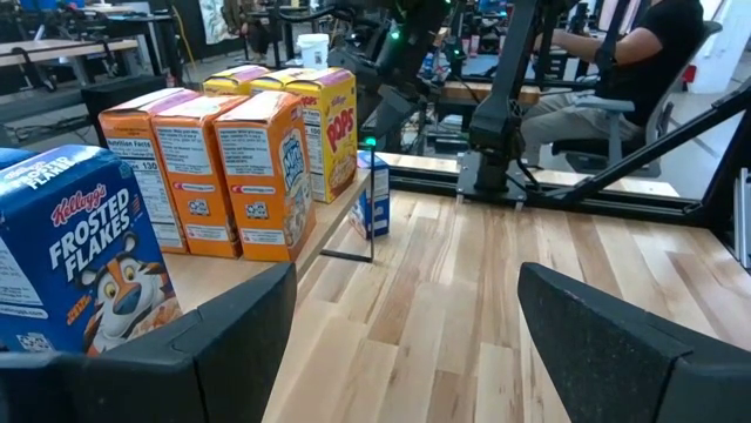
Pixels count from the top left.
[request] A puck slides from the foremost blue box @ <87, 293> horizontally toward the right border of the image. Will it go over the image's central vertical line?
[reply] yes
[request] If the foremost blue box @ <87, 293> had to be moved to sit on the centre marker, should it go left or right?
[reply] right
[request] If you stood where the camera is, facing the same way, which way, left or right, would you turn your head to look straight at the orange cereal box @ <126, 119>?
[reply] left
